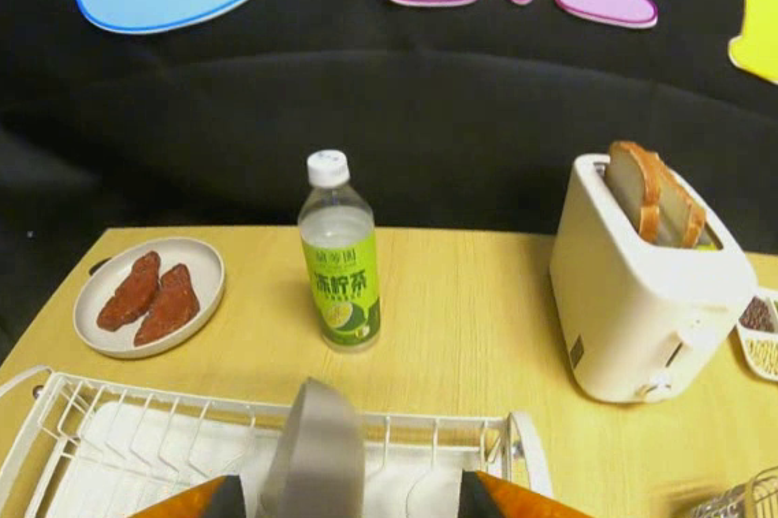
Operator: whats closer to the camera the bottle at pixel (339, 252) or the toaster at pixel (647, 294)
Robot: the toaster
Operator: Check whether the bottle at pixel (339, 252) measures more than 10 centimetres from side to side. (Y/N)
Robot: N
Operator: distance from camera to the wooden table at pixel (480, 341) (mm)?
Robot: roughly 428 millimetres
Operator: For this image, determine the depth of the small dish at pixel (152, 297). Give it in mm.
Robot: roughly 483 millimetres
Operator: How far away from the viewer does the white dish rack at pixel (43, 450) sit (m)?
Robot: roughly 0.350 metres
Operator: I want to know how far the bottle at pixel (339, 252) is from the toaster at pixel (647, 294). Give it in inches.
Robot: roughly 8.8 inches
